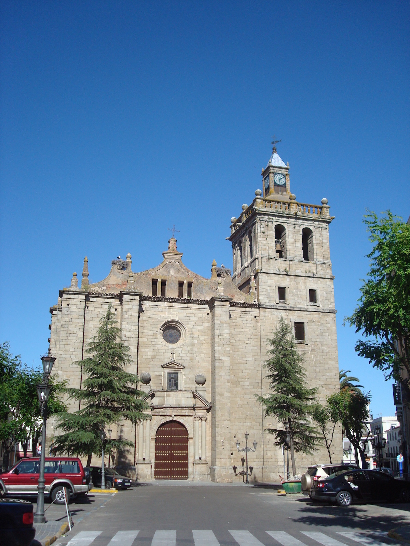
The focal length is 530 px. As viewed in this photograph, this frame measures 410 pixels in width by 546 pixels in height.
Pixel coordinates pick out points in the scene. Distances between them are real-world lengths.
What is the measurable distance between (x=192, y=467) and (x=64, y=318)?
1183cm

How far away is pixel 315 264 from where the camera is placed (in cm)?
3781

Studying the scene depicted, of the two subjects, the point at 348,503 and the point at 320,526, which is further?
the point at 348,503

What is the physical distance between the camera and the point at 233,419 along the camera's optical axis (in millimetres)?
32688

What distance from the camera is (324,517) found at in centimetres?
1554

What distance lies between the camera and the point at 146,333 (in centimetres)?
3353

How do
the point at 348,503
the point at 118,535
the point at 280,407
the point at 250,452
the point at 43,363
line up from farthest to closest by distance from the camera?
the point at 250,452 → the point at 280,407 → the point at 348,503 → the point at 43,363 → the point at 118,535

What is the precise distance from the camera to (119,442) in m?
26.9

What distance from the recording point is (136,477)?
1194 inches

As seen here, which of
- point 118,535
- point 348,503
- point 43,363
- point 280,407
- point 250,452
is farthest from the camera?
point 250,452

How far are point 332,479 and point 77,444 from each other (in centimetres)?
1294

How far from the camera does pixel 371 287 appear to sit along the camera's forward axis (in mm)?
26516

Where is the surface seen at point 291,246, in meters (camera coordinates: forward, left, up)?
(37.78, -6.18, 1.89)

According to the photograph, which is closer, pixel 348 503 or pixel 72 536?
pixel 72 536

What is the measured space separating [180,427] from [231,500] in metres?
13.2

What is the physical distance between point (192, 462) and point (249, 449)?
11.7 feet

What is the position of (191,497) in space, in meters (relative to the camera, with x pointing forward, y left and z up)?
(20.73, 0.54, -8.81)

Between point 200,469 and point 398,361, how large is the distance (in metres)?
13.6

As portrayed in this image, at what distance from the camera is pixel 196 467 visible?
3170 cm

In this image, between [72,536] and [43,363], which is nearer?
[72,536]

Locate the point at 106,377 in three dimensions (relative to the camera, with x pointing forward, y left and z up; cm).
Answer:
(2681, 501, -529)

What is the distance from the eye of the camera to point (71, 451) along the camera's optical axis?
85.8 ft

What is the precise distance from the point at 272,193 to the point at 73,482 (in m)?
27.6
